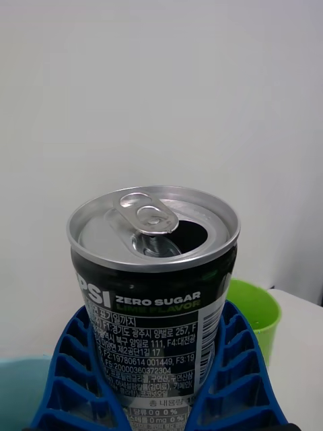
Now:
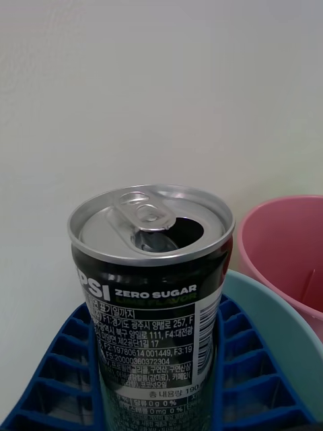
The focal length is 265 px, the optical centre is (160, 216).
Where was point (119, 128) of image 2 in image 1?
[16, 258]
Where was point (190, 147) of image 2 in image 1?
[73, 269]
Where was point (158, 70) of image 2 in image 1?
[48, 223]
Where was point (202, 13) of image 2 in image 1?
[81, 193]
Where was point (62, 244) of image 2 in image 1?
out of view
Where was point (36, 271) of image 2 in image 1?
out of view
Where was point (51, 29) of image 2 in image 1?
out of view
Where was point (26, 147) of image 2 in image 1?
out of view
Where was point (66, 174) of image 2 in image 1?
out of view
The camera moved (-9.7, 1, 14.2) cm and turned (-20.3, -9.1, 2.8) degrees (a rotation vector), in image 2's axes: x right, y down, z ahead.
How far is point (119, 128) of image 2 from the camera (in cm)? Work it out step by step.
Match in image 1: (16, 258)
Lens distortion: small
With the camera's turn undone = (16, 258) rotated by (20.3, 9.1, -2.8) degrees = (66, 169)
Disparity in x = 66 − 119 = -53 px
Pixels from centre = 66 − 160 = -94 px
Depth = (focal length × move right − pixels from centre × move ahead) / disparity = (265 × (-9.7) − (-94) × 14.2) / (-53) = (-2570.5 − (-1334.8)) / (-53) = -1235.7 / (-53) = 23.3 cm
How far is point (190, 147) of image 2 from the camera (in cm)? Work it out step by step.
Match in image 1: (73, 269)
Lens distortion: small
With the camera's turn undone = (73, 269) rotated by (20.3, 9.1, -2.8) degrees = (119, 177)
Disparity in x = 119 − 190 = -71 px
Pixels from centre = 119 − 160 = -41 px
Depth = (focal length × move right − pixels from centre × move ahead) / disparity = (265 × (-9.7) − (-41) × 14.2) / (-71) = (-2570.5 − (-582.2)) / (-71) = -1988.3 / (-71) = 28.0 cm
